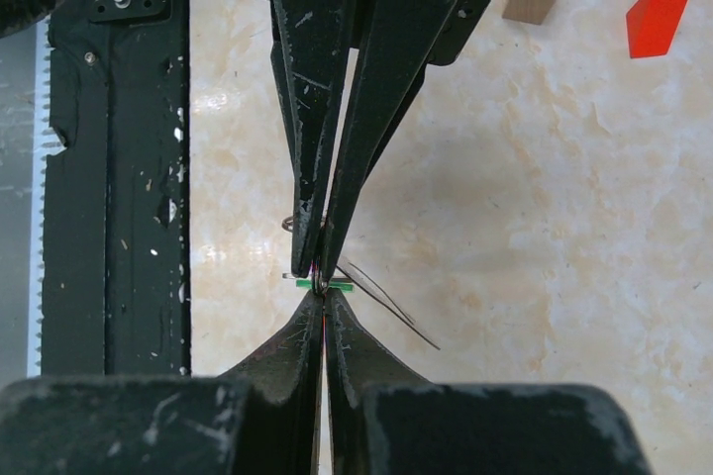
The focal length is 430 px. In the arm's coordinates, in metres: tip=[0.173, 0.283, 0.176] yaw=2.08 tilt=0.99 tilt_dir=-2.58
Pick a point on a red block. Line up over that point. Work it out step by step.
Red block: at (659, 24)
Going straight down, the gripper lands at: (349, 295)
Error right in the picture ≈ 0.215 m
Error up in the picture ≈ 0.184 m
Picture right, in the arm's axes = (cos(yaw), sin(yaw)) = (cos(2.08), sin(2.08)) = (-0.487, 0.873)
Picture up, in the arm's axes = (-sin(yaw), cos(yaw)) = (-0.873, -0.487)
Move = error right * picture right + error up * picture up = 0.215 * (-0.487, 0.873) + 0.184 * (-0.873, -0.487) = (-0.265, 0.098) m
Target = tip + move = (0.173, 0.283) + (-0.265, 0.098) = (-0.092, 0.381) m
Distance to move = sqrt((-0.265)^2 + 0.098^2) = 0.283 m
Lined up to begin with (within 0.02 m)? 0.283 >= 0.02, so no
